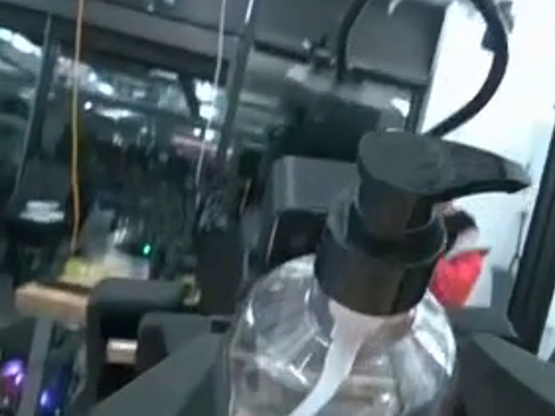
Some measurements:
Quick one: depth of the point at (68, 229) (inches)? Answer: It's 163.3 inches away.
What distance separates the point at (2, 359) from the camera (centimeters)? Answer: Maybe 244.9 centimeters.
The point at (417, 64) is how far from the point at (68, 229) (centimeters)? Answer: That's roughly 281.4 centimeters.
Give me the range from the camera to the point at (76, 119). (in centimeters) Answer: The camera is 460.9 centimeters from the point at (76, 119).
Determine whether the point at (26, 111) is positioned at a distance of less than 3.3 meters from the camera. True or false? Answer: false
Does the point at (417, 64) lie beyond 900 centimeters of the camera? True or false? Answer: false
